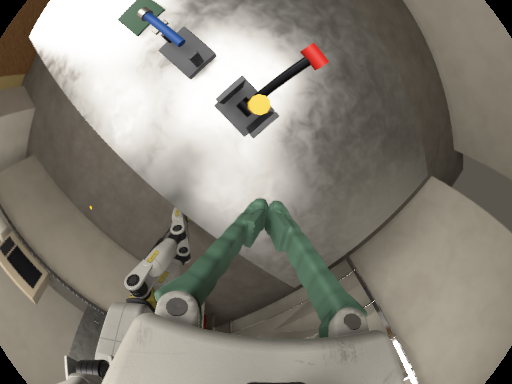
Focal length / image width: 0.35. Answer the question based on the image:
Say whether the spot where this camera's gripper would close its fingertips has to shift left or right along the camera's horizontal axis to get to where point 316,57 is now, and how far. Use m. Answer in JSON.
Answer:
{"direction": "right", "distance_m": 0.094}

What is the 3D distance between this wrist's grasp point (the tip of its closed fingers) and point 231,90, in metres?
0.252

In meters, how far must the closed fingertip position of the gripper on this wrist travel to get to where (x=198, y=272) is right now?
0.104

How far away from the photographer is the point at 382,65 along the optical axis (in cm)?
42.8

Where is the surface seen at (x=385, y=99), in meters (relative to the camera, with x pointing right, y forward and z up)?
(0.487, 0.490, 0.348)

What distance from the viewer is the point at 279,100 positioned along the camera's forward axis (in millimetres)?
477

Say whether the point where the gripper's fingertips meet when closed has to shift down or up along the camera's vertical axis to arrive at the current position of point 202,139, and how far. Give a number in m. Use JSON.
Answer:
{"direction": "up", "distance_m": 0.178}

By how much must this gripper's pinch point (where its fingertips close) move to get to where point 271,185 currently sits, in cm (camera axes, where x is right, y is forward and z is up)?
(4.1, 42.2, 4.3)

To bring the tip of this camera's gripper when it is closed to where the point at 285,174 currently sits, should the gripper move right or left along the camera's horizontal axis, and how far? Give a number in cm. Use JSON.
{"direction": "right", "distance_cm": 8.7}

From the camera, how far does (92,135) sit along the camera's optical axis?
44.08 inches

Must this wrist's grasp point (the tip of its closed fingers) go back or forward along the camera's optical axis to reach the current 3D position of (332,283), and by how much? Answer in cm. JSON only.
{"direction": "back", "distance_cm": 9.1}

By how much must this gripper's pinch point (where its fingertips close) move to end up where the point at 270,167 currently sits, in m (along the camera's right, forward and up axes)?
(0.036, 0.394, 0.099)

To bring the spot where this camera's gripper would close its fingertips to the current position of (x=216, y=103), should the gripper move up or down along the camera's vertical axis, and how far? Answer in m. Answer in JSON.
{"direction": "up", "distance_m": 0.250}

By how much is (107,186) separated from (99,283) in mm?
1011

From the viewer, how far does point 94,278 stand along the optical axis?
1.148 meters

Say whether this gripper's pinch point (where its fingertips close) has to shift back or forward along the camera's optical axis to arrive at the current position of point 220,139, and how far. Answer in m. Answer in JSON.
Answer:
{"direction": "forward", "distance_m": 0.336}

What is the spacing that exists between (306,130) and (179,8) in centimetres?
57.4

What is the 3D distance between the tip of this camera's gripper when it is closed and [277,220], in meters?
0.032

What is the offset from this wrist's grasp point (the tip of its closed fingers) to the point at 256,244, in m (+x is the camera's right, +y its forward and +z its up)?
(-0.008, 0.533, -0.191)

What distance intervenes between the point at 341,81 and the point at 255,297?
269.5 cm
